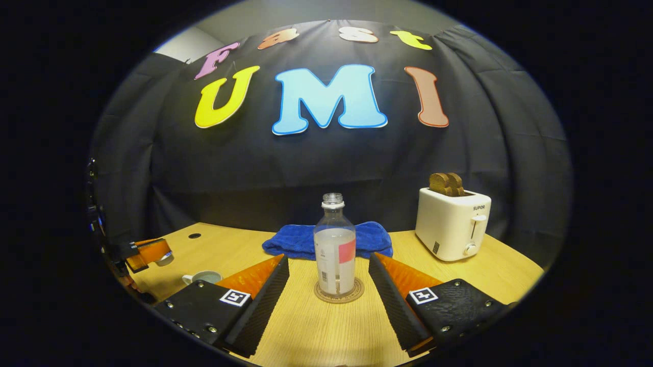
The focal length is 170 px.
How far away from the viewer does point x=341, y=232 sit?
The camera is 182 mm from point x=341, y=232.
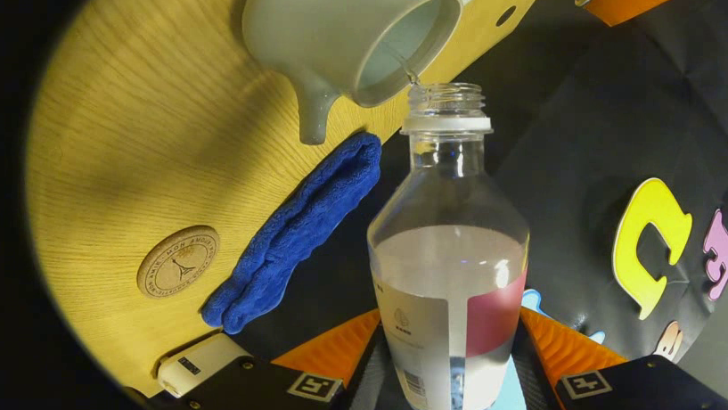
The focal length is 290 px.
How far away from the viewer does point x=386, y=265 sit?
The camera is 90 mm from point x=386, y=265.
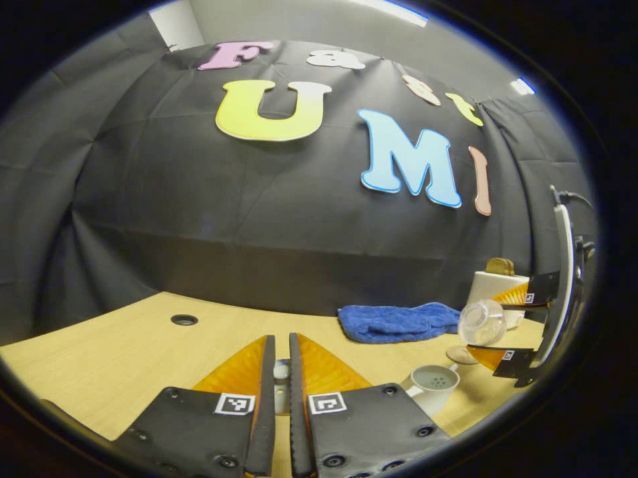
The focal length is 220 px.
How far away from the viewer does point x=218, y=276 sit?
The camera is 482 mm from point x=218, y=276.
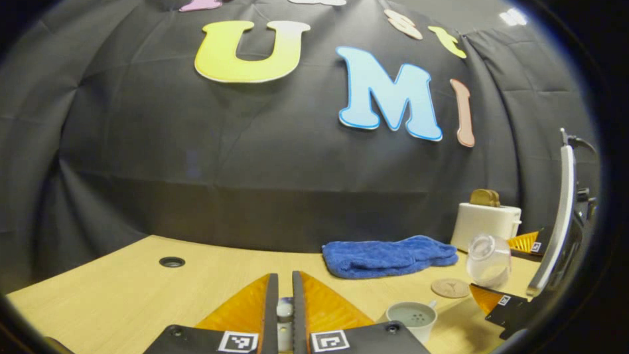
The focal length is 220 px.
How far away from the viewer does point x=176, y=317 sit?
The camera is 167 mm from point x=176, y=317.
